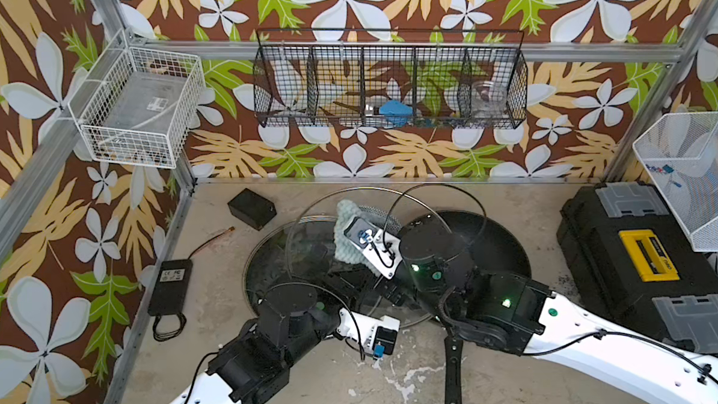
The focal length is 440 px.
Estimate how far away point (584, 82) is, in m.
1.03
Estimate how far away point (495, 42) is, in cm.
95.0
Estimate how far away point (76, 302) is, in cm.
80.7
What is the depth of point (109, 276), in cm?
90.8
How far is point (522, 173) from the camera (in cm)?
126.6
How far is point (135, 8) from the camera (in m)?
0.90
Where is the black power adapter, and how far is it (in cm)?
(171, 288), 100.1 cm
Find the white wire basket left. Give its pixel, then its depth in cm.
(139, 106), 87.1 cm
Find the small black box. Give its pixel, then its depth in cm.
(247, 205), 114.6 cm
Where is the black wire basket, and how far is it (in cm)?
(418, 80), 99.6 cm
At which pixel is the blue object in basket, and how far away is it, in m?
(397, 112), 0.952 m
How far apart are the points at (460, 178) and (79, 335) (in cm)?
97.8
